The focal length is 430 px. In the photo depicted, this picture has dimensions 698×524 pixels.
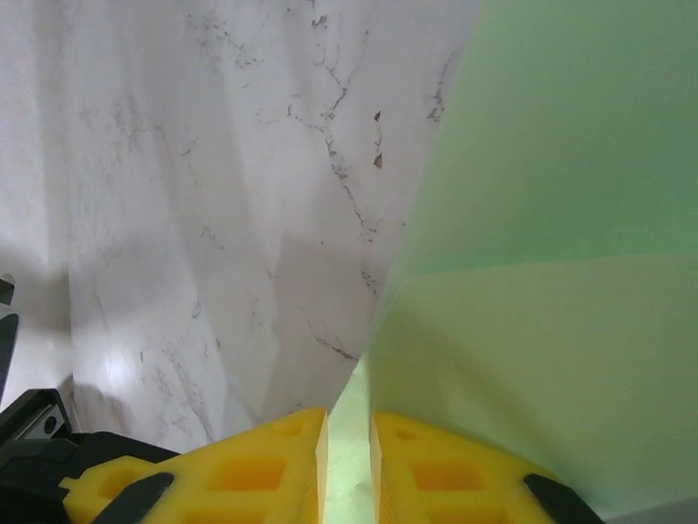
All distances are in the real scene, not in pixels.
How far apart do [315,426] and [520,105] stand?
67 mm

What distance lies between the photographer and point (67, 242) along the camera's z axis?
0.555 m

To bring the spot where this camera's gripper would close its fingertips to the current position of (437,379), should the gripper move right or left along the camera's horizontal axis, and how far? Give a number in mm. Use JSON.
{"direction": "right", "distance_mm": 17}

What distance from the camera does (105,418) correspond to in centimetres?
41.5

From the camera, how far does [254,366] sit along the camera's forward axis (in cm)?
15.3

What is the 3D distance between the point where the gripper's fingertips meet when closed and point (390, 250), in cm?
4.1

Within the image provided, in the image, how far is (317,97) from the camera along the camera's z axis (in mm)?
114

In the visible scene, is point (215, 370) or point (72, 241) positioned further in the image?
point (72, 241)

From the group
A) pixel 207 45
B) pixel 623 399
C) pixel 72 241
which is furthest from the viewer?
pixel 72 241

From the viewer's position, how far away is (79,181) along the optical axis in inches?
17.66

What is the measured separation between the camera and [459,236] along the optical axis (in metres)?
0.080

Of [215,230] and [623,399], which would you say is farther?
[215,230]

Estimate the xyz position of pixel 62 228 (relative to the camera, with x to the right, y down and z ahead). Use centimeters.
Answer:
(-40.9, -5.3, 60.8)

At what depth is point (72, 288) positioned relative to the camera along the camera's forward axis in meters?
0.542

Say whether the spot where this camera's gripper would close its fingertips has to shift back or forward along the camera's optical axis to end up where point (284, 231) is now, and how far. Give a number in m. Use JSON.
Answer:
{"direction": "forward", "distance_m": 0.039}

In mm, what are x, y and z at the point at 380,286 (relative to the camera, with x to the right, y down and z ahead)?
(7, 5, 100)

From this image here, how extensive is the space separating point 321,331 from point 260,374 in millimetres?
44

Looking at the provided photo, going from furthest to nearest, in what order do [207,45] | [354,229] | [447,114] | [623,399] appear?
[207,45] > [354,229] > [447,114] > [623,399]

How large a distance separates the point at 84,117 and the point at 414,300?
0.432 m

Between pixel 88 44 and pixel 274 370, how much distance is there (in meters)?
0.365

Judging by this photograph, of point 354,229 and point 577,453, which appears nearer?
point 577,453

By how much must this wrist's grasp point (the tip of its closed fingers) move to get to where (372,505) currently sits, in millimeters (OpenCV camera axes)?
(5, 22, 10)

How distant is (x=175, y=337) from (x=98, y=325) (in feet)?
0.783

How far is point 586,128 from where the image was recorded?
0.062 m

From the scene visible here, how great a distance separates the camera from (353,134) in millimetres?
104

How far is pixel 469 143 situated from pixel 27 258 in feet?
2.274

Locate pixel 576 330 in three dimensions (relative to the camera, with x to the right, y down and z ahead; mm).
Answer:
(34, 10, 64)
